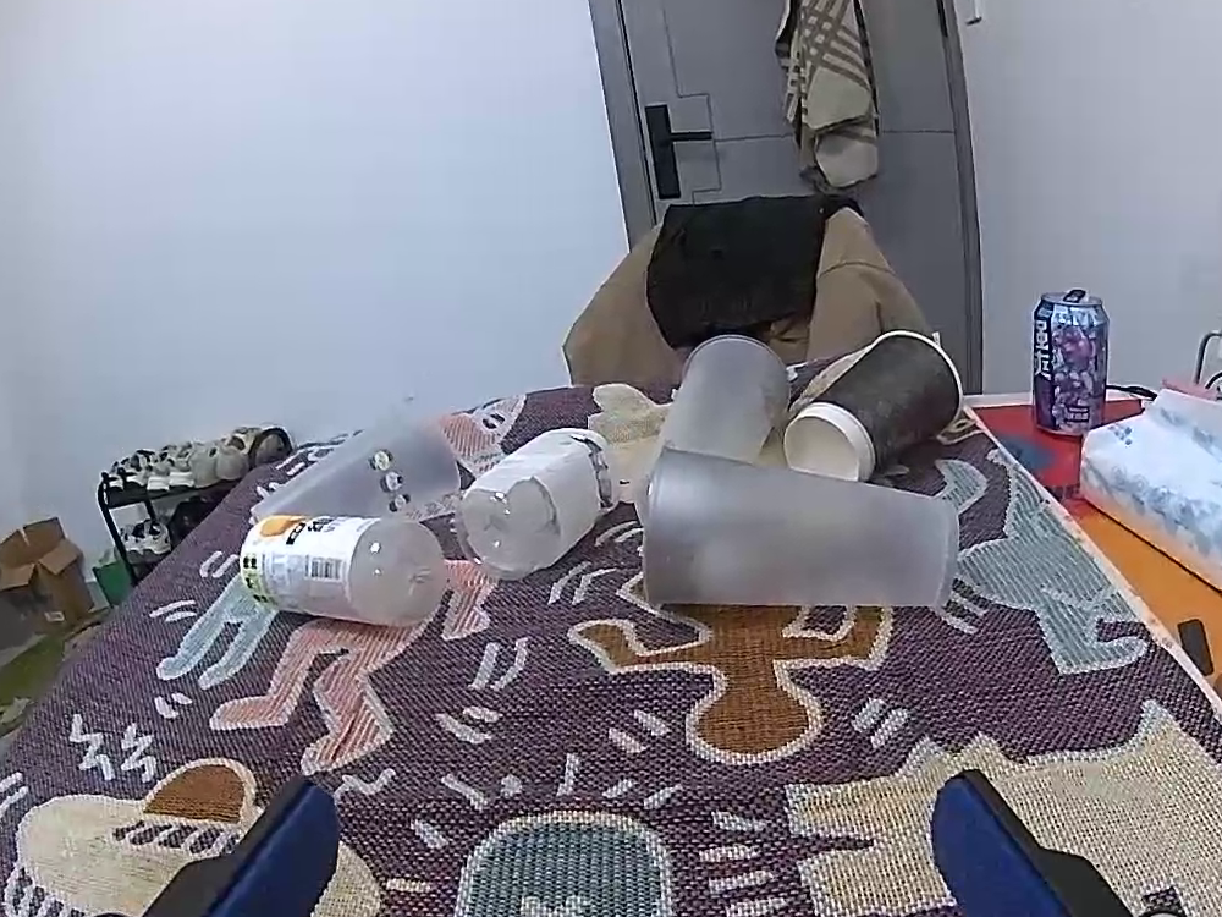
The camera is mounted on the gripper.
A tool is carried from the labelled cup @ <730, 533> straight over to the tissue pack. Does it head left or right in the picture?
right
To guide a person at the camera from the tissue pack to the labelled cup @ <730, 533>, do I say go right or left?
left
